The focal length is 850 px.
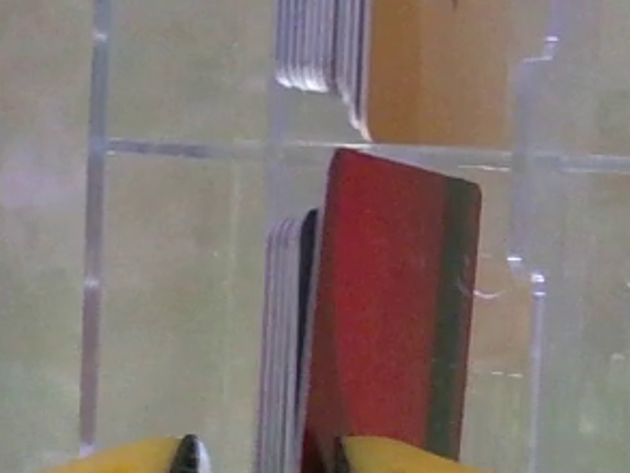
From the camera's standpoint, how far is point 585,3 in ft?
0.56

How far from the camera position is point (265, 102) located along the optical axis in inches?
7.59

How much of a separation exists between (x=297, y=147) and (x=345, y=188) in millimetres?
108

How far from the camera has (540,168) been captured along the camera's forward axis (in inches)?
7.00

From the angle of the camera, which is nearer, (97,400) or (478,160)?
(478,160)

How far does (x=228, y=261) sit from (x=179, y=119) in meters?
0.04

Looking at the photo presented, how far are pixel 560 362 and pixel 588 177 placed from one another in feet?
0.13

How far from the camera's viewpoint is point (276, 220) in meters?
0.20

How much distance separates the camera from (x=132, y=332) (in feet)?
0.68

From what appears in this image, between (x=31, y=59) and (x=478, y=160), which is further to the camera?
(x=31, y=59)

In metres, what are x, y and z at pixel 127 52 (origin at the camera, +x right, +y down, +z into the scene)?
(-0.046, -0.045, 0.201)

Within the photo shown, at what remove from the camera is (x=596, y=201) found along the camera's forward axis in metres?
0.18

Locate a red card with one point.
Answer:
(398, 271)

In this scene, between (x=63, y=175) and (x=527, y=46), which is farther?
(x=63, y=175)

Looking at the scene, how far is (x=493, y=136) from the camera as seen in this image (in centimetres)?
17.8

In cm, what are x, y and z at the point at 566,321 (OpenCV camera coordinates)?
(5.1, 1.7, 18.0)

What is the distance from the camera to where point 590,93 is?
17.4cm

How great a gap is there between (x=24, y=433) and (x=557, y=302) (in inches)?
5.40
